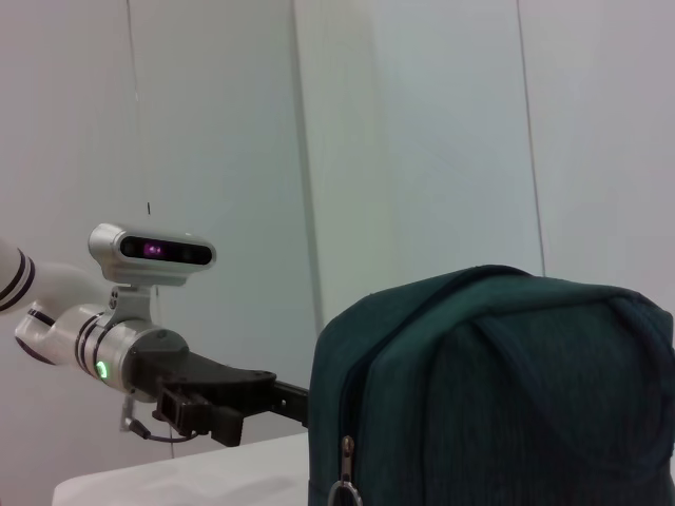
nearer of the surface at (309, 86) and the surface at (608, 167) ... The surface at (608, 167)
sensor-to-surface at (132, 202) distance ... 4.5 feet
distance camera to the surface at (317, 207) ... 4.6 feet
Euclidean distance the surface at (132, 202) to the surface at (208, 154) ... 0.6 feet
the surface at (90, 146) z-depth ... 4.4 feet
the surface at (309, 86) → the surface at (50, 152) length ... 1.8 feet
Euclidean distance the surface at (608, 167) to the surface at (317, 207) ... 2.6 feet
